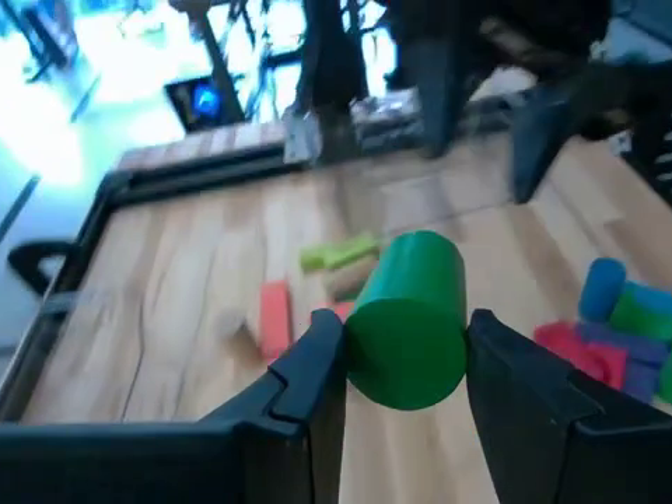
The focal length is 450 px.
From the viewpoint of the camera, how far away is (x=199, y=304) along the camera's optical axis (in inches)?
21.00

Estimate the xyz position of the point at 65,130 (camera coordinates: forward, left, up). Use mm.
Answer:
(3210, 1860, 832)

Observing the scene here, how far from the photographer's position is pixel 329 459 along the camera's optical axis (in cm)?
7.5

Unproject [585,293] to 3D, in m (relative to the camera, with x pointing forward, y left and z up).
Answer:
(0.401, -0.229, -0.038)

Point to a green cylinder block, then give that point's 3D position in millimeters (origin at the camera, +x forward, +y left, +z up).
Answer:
(406, 329), at (99, -16, -17)

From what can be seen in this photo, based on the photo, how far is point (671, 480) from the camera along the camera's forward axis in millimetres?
40

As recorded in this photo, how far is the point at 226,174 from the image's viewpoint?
27.53 inches

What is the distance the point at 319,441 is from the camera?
0.217 ft

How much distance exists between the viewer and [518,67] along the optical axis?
0.780ft

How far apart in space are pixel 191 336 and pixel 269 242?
15.4cm

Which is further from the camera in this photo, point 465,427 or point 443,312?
point 465,427

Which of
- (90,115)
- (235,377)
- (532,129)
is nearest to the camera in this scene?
(532,129)

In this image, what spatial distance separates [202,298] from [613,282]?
42.7 centimetres

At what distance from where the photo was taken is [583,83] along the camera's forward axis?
0.211 m

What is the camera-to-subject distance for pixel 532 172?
21.2cm

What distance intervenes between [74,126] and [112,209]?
9.974 feet

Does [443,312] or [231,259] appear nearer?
[443,312]

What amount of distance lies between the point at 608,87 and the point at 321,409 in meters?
0.226
